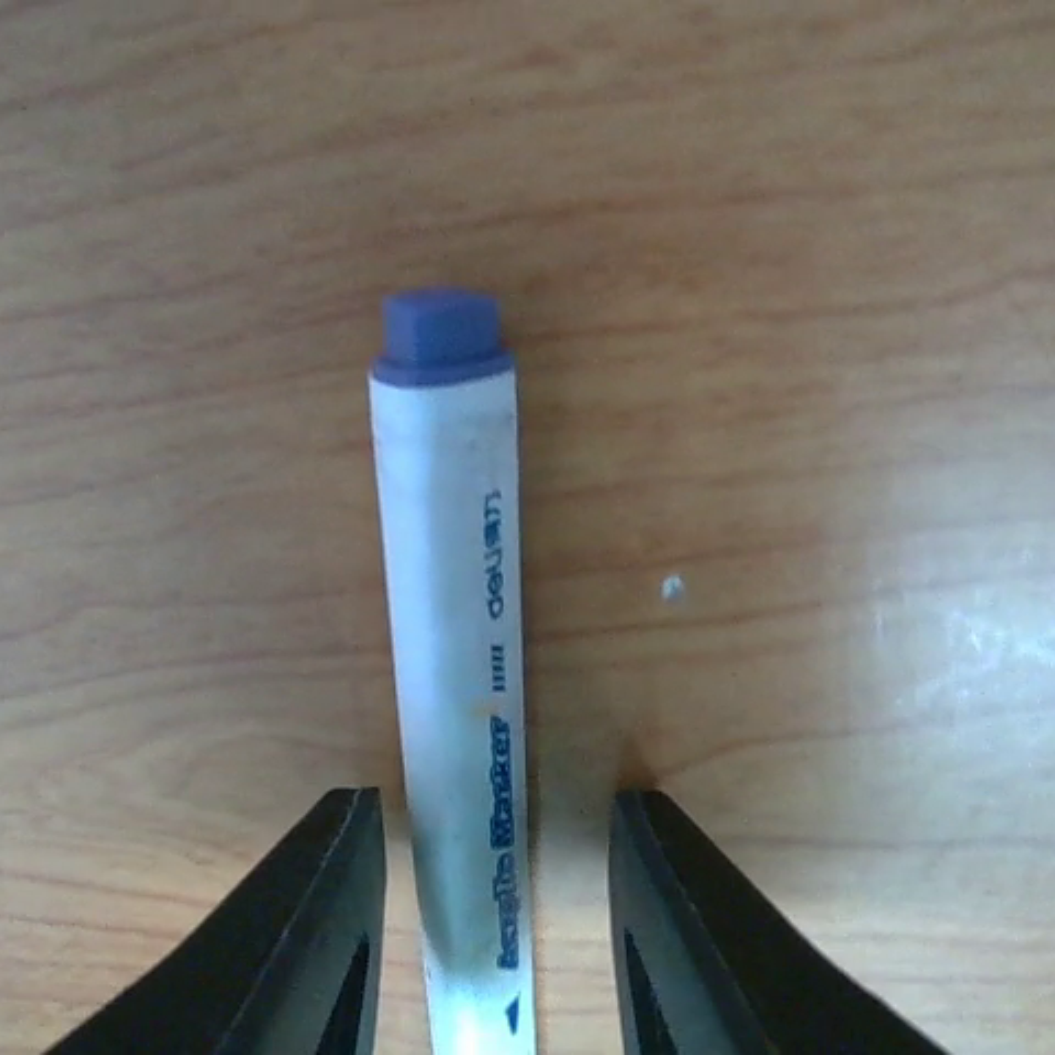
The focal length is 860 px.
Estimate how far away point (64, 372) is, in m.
0.09
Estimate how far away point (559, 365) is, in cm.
8.0
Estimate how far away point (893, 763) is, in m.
0.09
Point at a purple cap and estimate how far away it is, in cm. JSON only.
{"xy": [442, 335], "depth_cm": 7.5}
